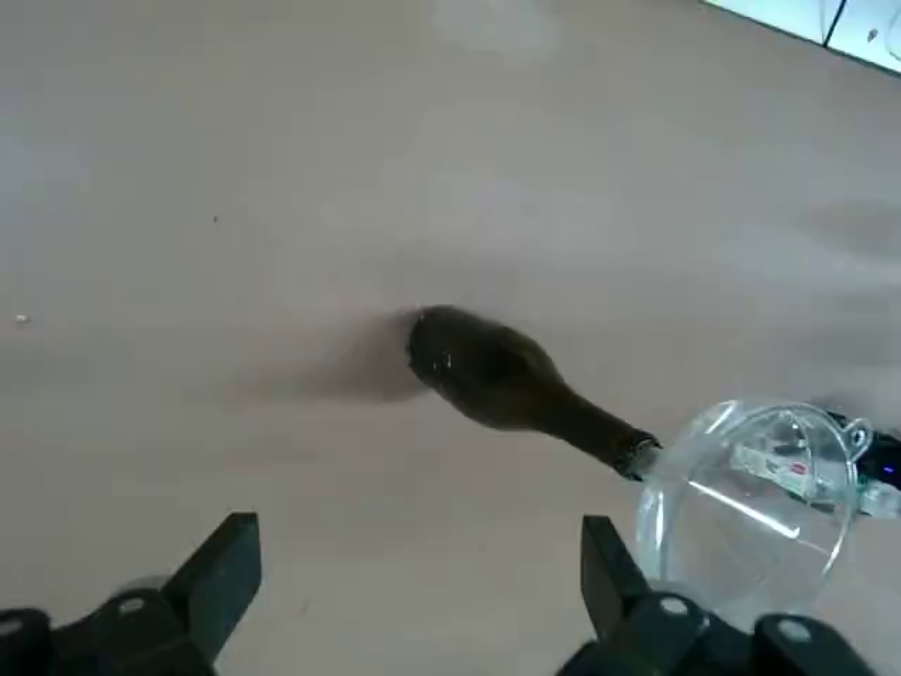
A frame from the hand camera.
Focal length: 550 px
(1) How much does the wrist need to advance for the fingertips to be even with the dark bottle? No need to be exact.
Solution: 0.28 metres
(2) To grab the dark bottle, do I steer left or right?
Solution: Right
